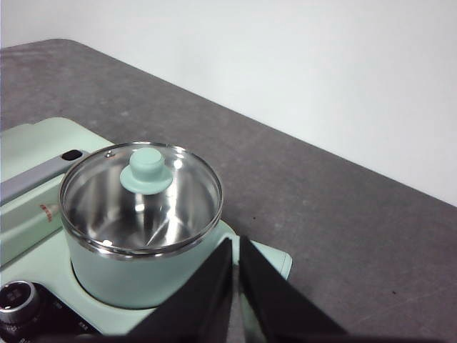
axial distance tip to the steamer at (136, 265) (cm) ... 12.2
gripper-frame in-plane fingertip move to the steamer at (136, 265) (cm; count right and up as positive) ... (-8.4, -10.2)
